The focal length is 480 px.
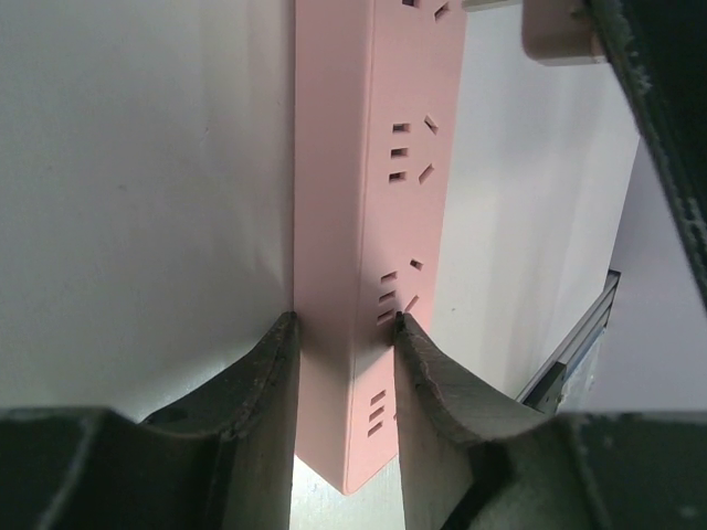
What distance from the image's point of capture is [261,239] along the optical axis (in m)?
0.13

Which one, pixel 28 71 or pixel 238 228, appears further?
pixel 238 228

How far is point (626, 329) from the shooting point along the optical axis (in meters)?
0.63

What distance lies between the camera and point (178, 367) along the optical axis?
4.81 inches

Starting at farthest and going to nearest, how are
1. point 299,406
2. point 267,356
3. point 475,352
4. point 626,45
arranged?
1. point 475,352
2. point 299,406
3. point 267,356
4. point 626,45

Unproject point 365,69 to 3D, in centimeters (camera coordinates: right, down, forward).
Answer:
(0.3, -4.6, 11.1)

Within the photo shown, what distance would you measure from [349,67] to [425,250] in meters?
0.06

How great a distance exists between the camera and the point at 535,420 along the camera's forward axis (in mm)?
72

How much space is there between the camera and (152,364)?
0.382 ft

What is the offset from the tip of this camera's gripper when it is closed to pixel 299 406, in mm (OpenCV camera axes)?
(-16, 30, 11)

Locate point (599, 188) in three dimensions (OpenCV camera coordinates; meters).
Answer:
(0.218, -0.068, 0.419)

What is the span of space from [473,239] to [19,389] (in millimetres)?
199

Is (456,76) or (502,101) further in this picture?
(502,101)

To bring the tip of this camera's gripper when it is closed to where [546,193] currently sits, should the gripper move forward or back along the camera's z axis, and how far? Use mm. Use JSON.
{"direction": "forward", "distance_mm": 160}

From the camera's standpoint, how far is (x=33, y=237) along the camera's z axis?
0.291ft

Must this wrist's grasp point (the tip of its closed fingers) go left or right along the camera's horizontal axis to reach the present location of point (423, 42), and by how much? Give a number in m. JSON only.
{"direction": "right", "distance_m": 0.020}

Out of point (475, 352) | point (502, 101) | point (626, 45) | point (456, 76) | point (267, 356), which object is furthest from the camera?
point (475, 352)

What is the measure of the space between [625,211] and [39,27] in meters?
0.63

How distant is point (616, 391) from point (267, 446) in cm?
70.7

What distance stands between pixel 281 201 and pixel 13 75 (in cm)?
6.7

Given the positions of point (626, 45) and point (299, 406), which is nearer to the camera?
point (626, 45)

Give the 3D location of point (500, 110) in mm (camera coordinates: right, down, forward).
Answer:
(70, -74, 227)

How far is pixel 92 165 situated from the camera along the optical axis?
9.3 centimetres

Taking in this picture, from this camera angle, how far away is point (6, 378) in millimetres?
92

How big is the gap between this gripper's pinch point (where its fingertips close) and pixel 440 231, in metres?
0.04

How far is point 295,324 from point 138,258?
1.91 inches

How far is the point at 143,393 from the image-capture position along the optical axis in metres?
0.12
